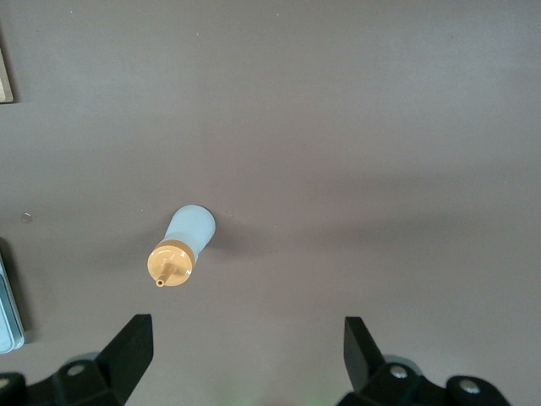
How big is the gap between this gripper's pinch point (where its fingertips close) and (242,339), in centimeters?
47.8

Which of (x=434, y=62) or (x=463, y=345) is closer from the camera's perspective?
(x=434, y=62)

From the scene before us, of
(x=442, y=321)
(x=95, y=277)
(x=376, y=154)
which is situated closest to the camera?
(x=376, y=154)

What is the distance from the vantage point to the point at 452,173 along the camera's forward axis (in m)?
0.536

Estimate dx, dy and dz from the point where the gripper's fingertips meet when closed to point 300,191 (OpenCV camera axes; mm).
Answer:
(56, -81, 369)

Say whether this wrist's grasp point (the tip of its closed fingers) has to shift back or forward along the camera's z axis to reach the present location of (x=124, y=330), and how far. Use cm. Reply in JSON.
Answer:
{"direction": "back", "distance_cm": 3.2}

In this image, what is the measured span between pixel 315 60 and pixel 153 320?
20.20 inches

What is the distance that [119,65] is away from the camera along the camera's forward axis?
1.552 feet

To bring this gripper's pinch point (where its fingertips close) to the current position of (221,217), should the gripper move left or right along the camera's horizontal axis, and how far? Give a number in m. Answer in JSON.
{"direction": "left", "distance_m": 0.074}

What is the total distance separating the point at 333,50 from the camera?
48.0 cm

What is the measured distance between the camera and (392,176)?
0.533 metres

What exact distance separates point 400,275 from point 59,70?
0.635 m

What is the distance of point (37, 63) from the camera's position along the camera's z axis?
0.468 metres

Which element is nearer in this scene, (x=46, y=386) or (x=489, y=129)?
(x=46, y=386)

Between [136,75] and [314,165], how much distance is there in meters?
0.298

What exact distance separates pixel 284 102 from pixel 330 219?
0.663 feet

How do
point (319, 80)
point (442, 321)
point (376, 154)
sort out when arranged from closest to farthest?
point (319, 80) < point (376, 154) < point (442, 321)

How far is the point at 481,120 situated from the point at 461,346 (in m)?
0.424

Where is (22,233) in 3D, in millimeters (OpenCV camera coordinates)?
(-411, 48, 532)

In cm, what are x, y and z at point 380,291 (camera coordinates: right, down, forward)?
(19.5, 15.6, 58.6)

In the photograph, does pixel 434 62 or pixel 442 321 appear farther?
pixel 442 321

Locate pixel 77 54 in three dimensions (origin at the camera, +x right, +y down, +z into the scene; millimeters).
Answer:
(-281, -216, 467)

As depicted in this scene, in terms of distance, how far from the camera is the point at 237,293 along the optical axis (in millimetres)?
576

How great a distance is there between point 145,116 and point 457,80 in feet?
1.574

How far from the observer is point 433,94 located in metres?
0.502

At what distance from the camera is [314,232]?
0.552 m

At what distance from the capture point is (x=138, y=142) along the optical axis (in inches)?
19.76
